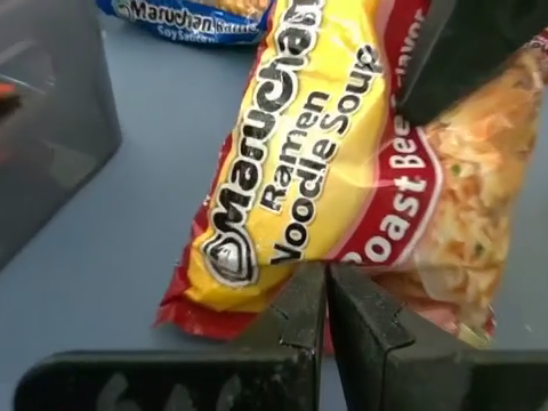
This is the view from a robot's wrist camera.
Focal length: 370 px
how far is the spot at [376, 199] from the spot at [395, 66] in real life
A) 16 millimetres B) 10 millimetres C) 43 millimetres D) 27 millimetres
C
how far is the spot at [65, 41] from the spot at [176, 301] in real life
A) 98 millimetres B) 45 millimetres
A
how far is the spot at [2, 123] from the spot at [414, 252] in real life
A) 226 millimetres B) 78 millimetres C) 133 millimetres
C
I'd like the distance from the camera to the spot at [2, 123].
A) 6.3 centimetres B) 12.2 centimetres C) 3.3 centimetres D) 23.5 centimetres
B
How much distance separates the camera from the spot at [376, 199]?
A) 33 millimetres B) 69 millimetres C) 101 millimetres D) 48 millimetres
C
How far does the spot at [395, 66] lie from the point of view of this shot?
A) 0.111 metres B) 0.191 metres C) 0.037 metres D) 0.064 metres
A
